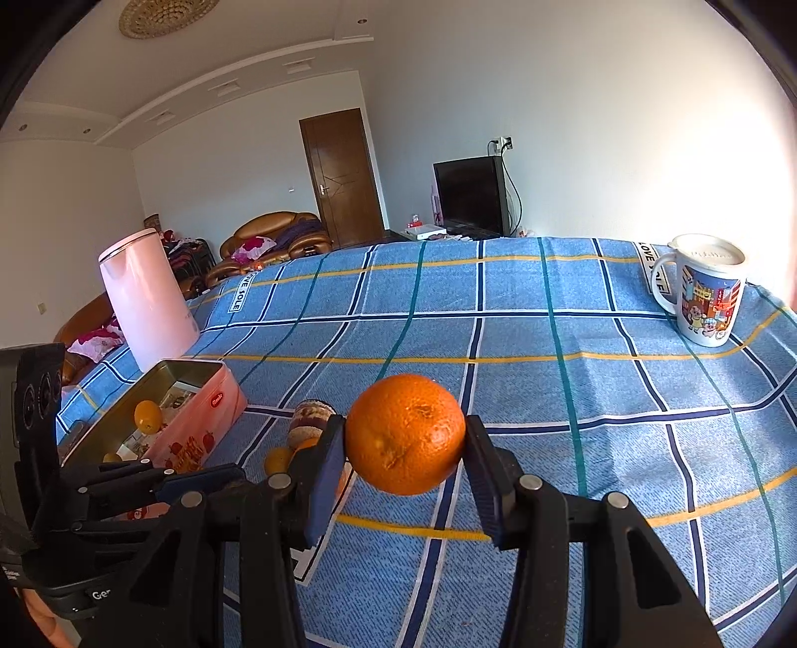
Q1. In camera-relative terms, what left/right, up/down and forward/back movement carries the tall pink-white container at <156, 320> to the position of the orange at <405, 426>?
A1. 15.2 inches to the right, 2.5 inches down and 10.5 inches back

Q2. Fingers open to 2.6 inches. Is the orange at <405, 426> narrow enough for them? (Y/N)
A2. Y

